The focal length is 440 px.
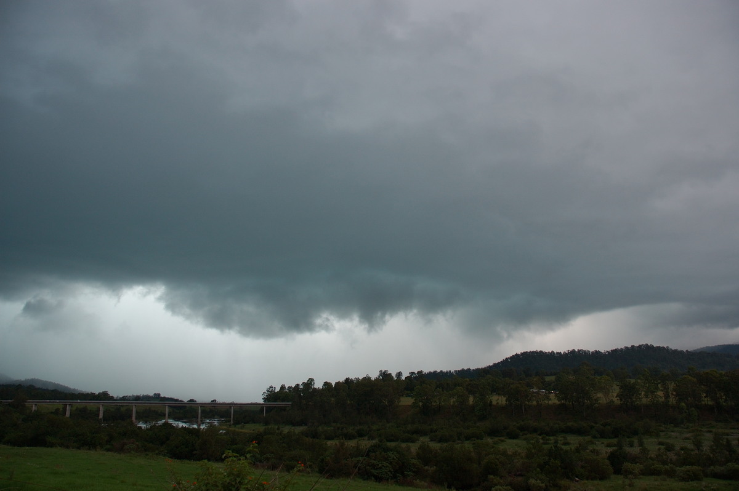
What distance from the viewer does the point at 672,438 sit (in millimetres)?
70125

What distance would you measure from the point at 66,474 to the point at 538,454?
42.4 meters

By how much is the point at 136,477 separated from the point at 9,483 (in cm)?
1526

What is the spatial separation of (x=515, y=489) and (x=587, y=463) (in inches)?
418

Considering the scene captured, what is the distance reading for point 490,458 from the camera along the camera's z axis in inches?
1741

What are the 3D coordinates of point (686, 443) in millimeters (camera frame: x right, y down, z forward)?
(45360, 28433, 62594)

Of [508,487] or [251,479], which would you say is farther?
[508,487]

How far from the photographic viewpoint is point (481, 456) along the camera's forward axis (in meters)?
46.6

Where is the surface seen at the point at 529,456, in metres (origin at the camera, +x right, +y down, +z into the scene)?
(17.03, 22.54, 46.59)

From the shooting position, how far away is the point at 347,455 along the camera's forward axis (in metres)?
52.0

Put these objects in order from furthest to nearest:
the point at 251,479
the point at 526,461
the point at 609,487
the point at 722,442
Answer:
the point at 722,442
the point at 526,461
the point at 609,487
the point at 251,479

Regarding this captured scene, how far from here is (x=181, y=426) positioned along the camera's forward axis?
7294 cm

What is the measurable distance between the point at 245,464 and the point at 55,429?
2867 inches

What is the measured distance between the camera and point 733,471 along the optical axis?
39.1m

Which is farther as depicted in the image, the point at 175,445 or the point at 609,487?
the point at 175,445

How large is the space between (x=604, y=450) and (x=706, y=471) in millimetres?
21407

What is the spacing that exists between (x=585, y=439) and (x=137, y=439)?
2829 inches

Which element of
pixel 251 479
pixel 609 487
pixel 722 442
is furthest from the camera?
pixel 722 442

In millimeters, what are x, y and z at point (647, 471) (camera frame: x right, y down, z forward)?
(27266, 22133, 42875)

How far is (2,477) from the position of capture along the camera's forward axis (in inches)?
890

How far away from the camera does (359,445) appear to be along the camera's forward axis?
2281 inches

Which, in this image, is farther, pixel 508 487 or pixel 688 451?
pixel 688 451

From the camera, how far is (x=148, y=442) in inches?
2477
